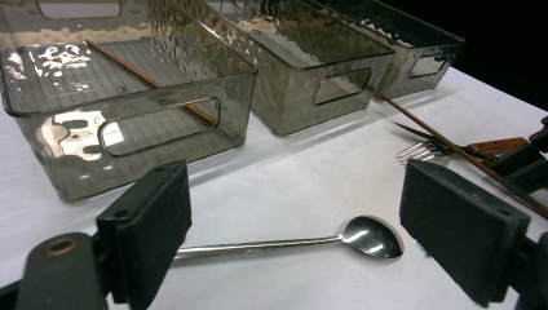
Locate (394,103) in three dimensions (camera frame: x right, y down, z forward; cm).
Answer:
(15.5, -6.6, 35.9)

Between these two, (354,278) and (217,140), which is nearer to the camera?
(354,278)

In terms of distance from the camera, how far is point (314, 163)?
26.8 cm

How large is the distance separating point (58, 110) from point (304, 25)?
14.44 inches

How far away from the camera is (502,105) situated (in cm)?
44.1

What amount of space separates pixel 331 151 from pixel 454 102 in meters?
0.265

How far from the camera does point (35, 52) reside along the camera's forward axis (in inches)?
12.72

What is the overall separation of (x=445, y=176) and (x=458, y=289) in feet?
0.536

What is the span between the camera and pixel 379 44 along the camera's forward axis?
12.79 inches

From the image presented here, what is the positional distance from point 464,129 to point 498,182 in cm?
11.4

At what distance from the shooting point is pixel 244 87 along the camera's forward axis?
21.8 cm

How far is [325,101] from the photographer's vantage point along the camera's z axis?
0.989 ft

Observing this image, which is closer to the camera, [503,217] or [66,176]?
[503,217]

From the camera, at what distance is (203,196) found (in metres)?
0.217

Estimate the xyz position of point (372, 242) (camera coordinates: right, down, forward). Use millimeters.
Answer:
(75, 66, 211)

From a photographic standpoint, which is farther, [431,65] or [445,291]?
[431,65]

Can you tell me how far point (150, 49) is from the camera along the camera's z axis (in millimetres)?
377

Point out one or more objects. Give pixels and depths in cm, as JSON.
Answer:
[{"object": "spoon", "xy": [368, 235], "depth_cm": 21.4}]
